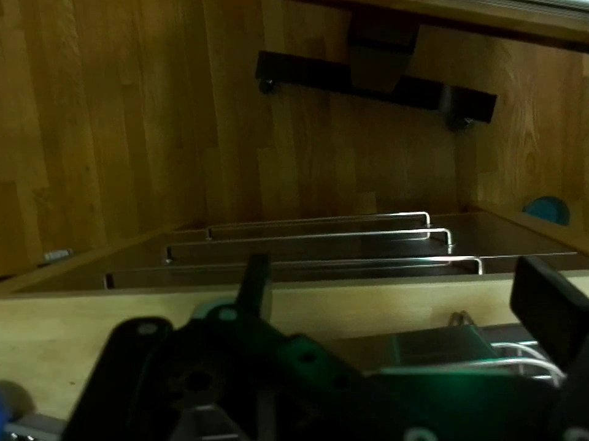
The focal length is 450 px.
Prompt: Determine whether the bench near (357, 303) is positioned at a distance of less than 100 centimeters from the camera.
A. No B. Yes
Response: B

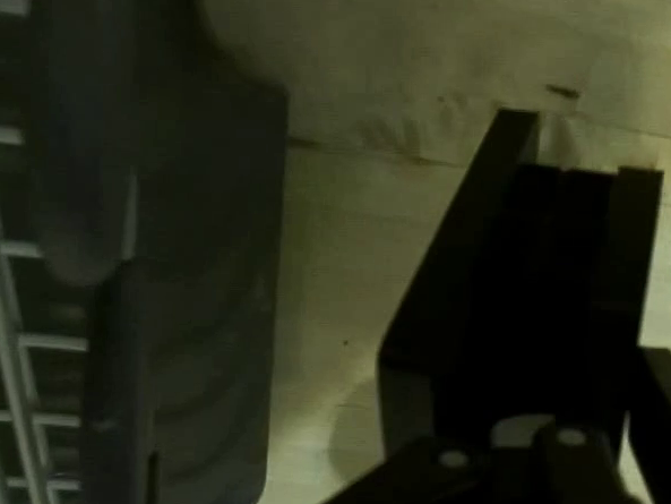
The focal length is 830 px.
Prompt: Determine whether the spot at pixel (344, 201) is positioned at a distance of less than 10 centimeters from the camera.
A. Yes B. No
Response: B

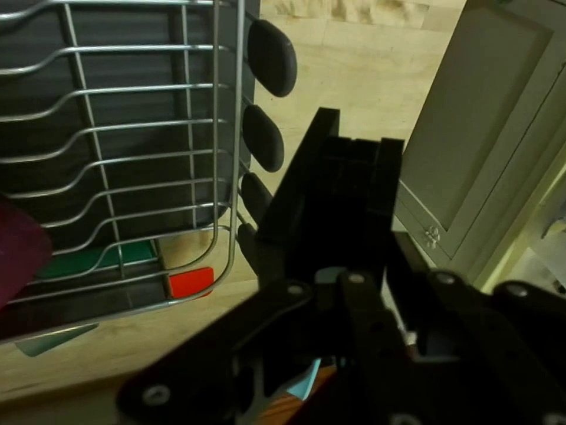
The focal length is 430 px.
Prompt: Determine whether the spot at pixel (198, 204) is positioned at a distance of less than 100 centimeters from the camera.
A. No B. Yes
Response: B

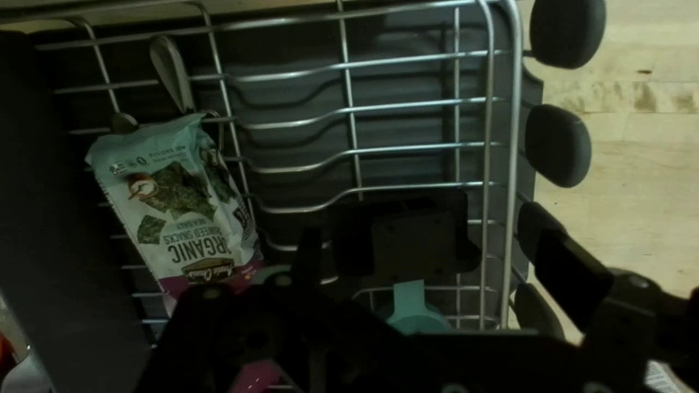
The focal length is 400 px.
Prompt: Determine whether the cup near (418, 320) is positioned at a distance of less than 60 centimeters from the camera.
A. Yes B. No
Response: A

